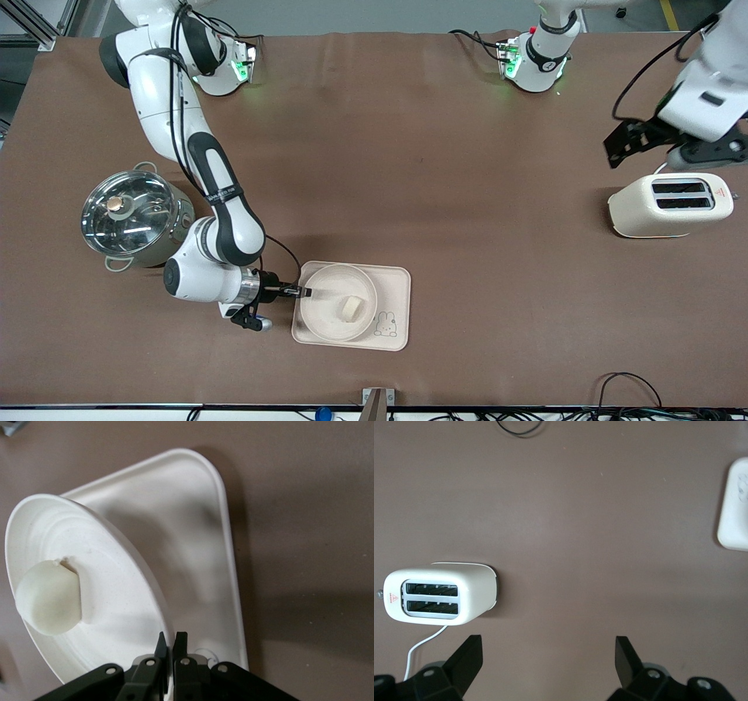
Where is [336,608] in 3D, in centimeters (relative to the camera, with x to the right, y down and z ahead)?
(8.9, 2.8, 13.5)

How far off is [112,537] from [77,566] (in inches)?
3.28

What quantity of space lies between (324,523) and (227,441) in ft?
0.258

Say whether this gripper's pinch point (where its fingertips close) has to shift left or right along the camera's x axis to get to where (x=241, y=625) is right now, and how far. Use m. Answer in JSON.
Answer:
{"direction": "right", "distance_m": 0.051}

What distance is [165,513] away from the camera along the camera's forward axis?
0.183m

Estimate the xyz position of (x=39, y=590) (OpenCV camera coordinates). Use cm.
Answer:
(-12.3, 2.4, 18.6)

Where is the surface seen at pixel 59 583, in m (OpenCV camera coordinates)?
(-0.113, 0.019, 0.196)

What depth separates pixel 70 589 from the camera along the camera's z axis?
204mm

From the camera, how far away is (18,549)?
8.32 inches

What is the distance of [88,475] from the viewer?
9.03 inches

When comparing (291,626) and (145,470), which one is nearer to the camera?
(291,626)

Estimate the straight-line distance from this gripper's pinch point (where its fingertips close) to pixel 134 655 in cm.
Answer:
5.7

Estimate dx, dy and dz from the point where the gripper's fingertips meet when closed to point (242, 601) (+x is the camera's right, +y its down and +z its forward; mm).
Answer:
(51, -30, 5)

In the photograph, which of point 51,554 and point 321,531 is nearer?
point 321,531

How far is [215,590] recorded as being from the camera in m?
0.176

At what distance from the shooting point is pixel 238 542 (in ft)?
0.523

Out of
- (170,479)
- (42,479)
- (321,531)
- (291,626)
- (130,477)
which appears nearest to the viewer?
(321,531)

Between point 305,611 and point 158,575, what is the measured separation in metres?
0.121

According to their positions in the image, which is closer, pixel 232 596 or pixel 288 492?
pixel 288 492

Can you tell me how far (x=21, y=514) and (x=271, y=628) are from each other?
217mm

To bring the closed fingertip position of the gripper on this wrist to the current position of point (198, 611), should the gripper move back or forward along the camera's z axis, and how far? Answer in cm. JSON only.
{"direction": "forward", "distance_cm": 2.7}

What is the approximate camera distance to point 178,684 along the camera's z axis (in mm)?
93

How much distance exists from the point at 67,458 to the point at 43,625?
174 mm

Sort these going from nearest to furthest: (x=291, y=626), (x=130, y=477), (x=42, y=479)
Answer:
(x=291, y=626)
(x=130, y=477)
(x=42, y=479)

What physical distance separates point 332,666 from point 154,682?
4.63 inches

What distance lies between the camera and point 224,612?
0.178m

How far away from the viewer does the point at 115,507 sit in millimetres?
212
